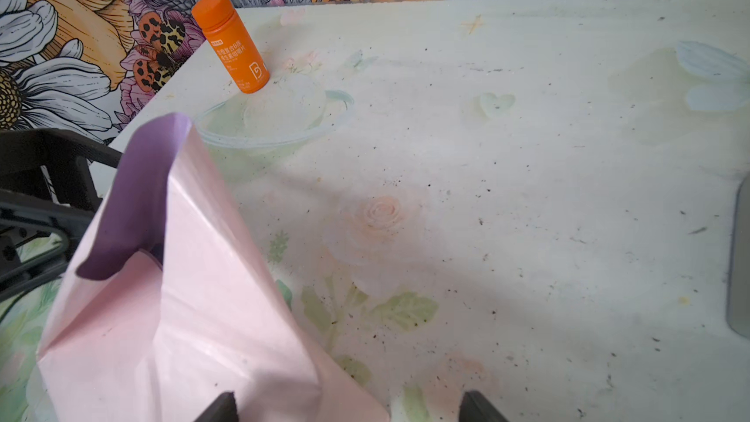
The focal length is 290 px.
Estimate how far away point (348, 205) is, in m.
0.298
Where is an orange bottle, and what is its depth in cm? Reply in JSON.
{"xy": [213, 11], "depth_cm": 36.6}
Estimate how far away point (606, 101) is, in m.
0.262
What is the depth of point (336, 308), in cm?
25.2
